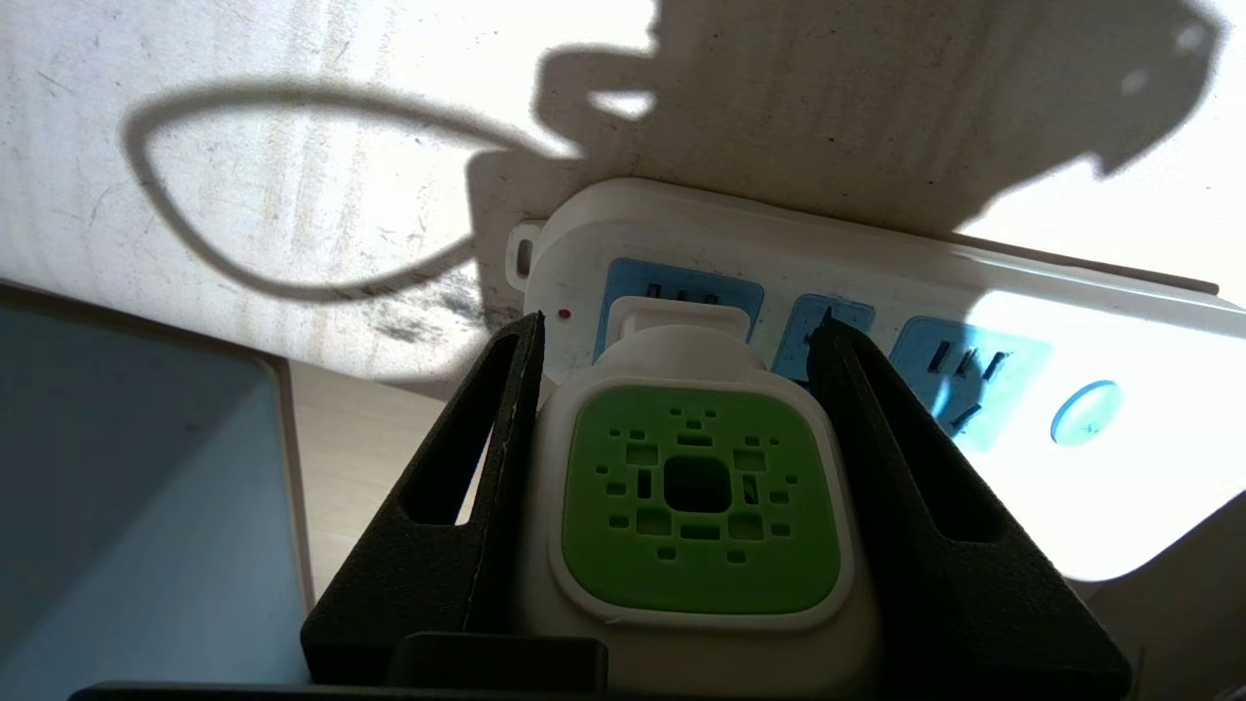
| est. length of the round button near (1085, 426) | 0.8 inches |
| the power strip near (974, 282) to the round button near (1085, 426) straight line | 2.1 inches |
